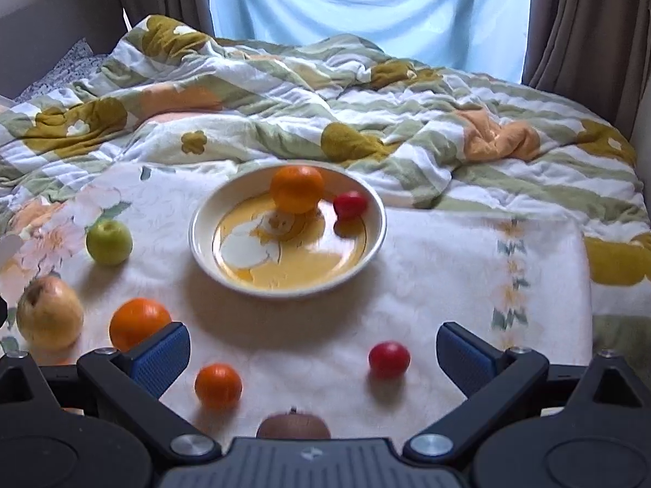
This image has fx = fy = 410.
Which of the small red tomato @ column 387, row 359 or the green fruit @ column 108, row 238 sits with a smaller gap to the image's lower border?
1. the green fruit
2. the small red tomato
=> 2.
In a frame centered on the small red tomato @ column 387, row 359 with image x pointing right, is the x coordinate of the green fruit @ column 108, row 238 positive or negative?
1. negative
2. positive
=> 1.
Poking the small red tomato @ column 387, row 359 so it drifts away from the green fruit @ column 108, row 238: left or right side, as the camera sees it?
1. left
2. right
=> 1.
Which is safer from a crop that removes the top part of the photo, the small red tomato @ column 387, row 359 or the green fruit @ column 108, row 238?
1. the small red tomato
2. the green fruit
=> 1.
